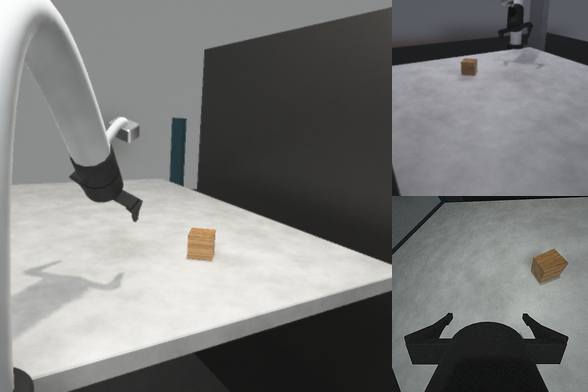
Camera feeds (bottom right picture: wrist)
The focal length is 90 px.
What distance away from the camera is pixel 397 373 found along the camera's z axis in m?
0.25

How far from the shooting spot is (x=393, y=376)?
118.1 cm

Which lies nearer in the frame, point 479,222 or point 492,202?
point 479,222

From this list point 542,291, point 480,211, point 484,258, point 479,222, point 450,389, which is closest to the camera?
point 450,389

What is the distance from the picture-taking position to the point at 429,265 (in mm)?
406

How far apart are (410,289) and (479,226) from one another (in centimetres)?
41.6

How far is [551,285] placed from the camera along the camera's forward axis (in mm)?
219

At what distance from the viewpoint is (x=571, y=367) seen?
0.16 m

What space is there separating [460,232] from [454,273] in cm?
24.6

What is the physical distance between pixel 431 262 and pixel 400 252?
1.111 feet

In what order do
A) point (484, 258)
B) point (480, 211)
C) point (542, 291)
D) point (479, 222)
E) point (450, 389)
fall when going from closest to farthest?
point (450, 389) → point (542, 291) → point (484, 258) → point (479, 222) → point (480, 211)

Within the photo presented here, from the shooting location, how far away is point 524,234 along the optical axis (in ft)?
1.02

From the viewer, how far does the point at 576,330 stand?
0.17 metres

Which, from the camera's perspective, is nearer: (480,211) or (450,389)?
(450,389)

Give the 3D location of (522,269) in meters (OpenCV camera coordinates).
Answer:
(0.095, -0.073, 0.260)

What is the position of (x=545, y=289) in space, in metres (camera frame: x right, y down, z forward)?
(0.137, -0.010, 0.220)

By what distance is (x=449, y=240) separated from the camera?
0.44 meters

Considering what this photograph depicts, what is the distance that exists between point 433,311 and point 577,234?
0.50 m

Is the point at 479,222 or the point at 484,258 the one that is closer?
the point at 484,258

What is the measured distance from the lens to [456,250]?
39.0cm

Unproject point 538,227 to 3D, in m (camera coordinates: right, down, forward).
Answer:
(0.166, -0.230, 0.305)

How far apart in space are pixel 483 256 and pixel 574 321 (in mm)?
314

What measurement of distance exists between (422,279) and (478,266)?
0.26 metres
